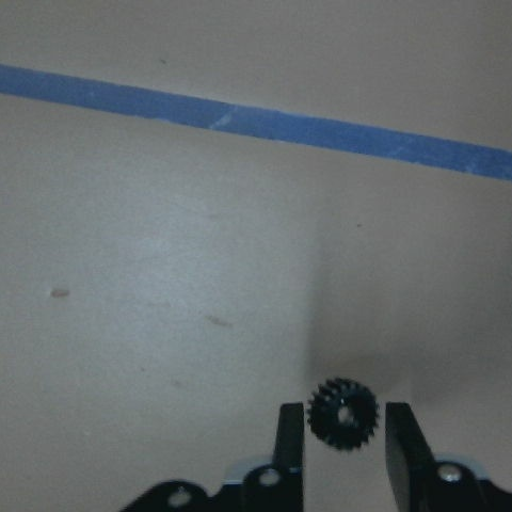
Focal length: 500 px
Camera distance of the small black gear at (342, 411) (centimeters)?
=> 17.3 cm
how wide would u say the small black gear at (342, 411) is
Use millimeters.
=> 23 mm
